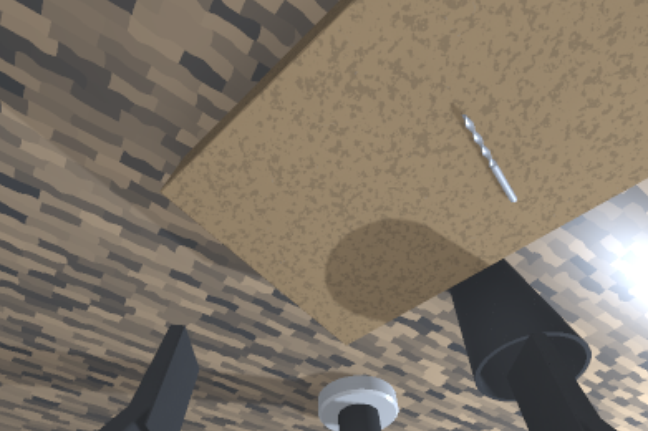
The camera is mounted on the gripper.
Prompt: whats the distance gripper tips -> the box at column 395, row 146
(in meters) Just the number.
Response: 0.124

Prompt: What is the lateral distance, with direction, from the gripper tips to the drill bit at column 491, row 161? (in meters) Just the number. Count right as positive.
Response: 0.079

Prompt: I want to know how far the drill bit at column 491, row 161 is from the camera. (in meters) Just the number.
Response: 0.204

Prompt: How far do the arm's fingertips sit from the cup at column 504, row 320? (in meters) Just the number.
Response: 0.163

